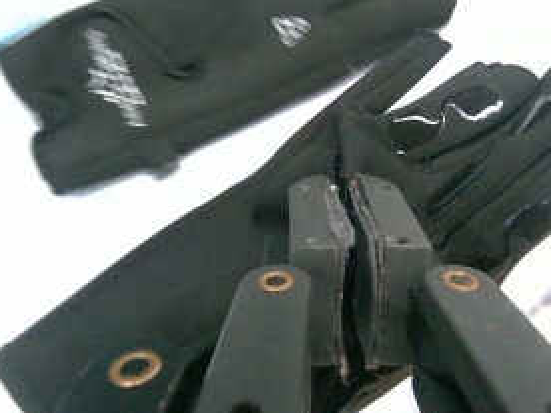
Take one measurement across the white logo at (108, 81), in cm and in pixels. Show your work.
Physical size ≈ 1.8 cm
Endpoints: (90, 91), (129, 70)
Size in the image = √((129 − 90)² + (91 − 70)²) = 44 px
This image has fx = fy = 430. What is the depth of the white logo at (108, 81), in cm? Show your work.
Depth = focal length × physical size ÷ size in the image = 430 × 1.8 ÷ 44 = 17.6 cm
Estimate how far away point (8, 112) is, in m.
0.20
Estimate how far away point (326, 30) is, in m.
0.19
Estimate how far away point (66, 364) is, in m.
0.12
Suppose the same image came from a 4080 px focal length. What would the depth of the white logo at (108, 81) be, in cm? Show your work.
Depth = focal length × physical size ÷ size in the image = 4080 × 1.8 ÷ 44 = 166.9 cm
